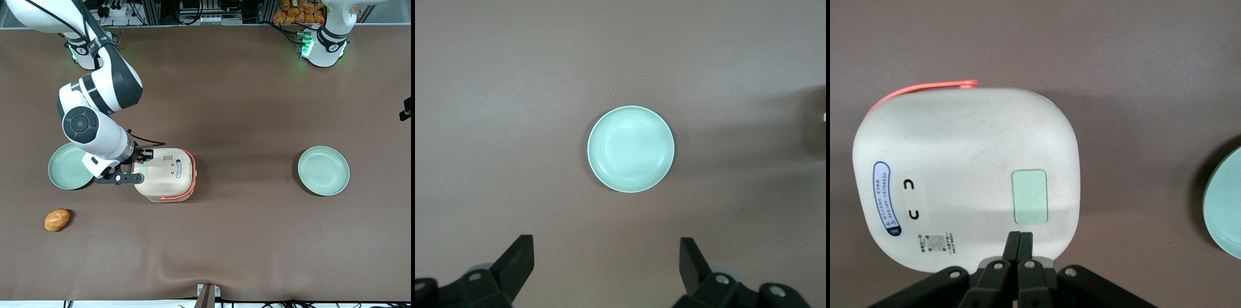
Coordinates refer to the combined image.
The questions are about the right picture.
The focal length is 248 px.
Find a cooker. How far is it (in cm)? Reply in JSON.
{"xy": [959, 166], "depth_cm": 18.3}
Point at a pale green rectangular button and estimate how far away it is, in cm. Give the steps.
Pixel: (1030, 195)
Edges: (1012, 198), (1047, 196)
Size in the image = √((1047 − 1012)² + (198 − 196)²) = 35 px
Physical size ≈ 2.6 cm
Distance = focal length × physical size ÷ size in the image = 248 × 2.6 ÷ 35 = 18.4 cm
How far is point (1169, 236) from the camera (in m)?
0.38
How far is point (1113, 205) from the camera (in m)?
0.38
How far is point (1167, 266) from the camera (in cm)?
39.6
